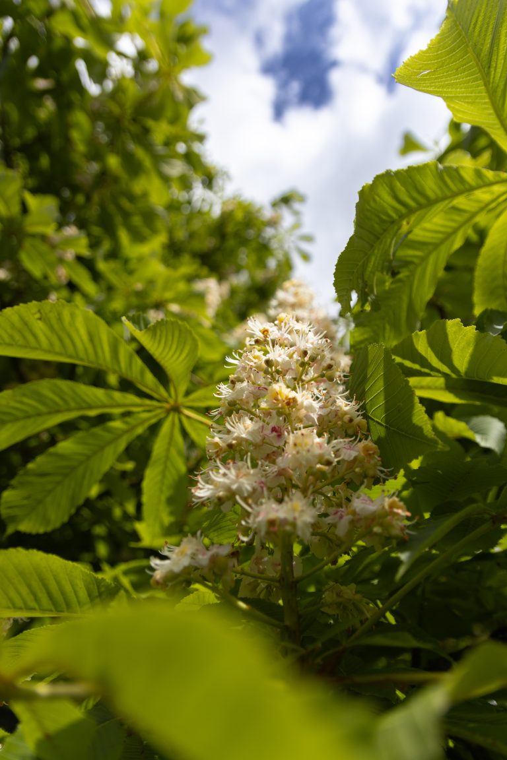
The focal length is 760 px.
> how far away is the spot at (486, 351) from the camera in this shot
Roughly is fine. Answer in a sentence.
That's 42 centimeters.
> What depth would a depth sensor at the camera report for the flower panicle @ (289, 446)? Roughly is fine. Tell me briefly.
37 centimeters from the camera.
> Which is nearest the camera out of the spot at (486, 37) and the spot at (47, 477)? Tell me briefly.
The spot at (486, 37), I think.
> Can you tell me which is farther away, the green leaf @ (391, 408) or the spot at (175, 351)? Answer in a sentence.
The spot at (175, 351) is deeper.
